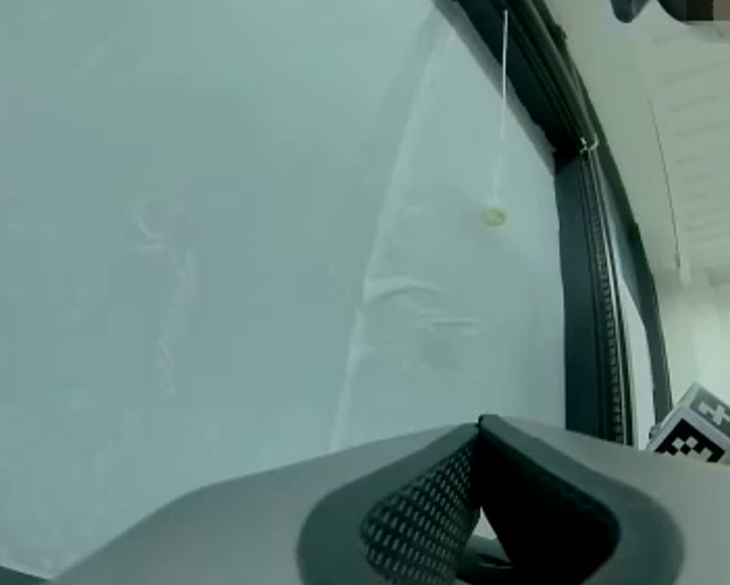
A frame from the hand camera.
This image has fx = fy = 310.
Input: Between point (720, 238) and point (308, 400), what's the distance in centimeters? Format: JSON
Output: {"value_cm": 336.5}
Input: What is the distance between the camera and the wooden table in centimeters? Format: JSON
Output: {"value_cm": null}
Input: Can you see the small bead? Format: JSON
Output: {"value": true}
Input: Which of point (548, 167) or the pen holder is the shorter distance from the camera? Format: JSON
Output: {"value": null}
